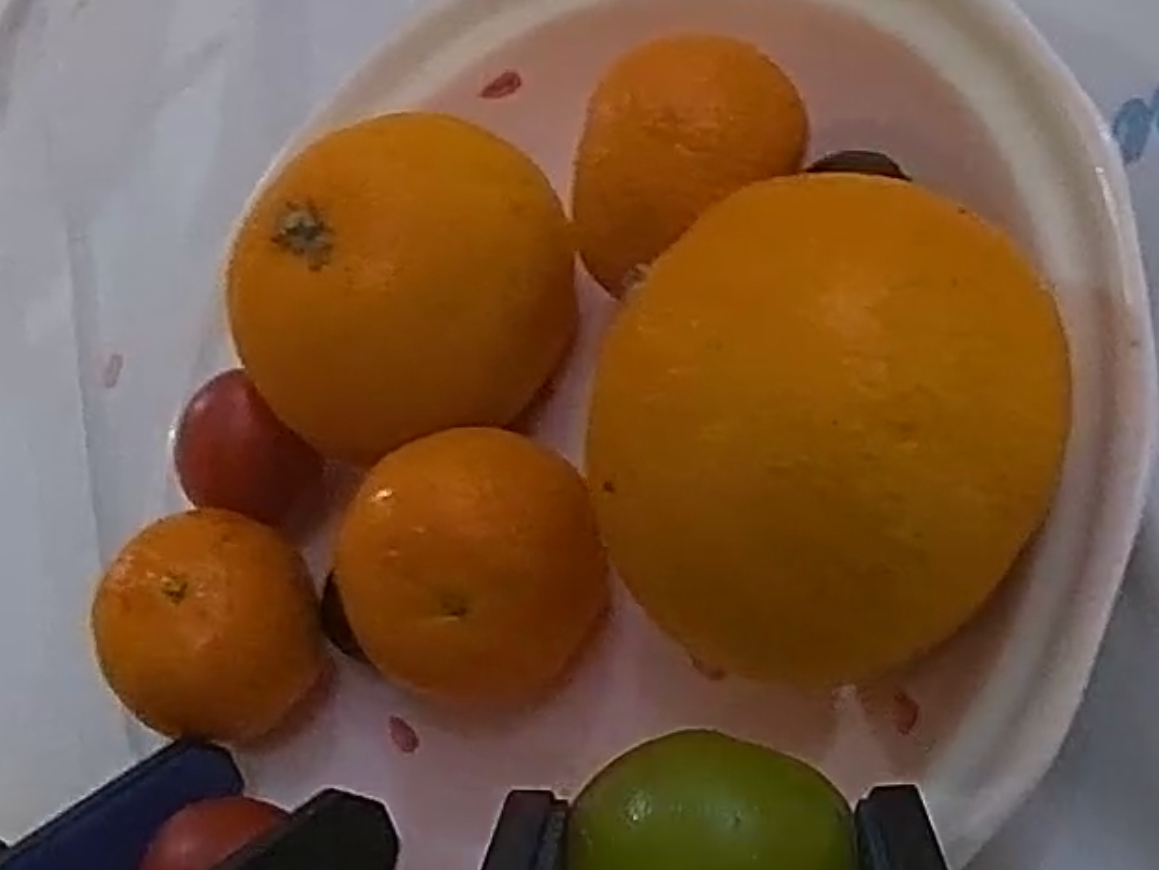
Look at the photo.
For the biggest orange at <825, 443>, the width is 5.4 centimetres.
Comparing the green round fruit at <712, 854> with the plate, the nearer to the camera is the green round fruit.
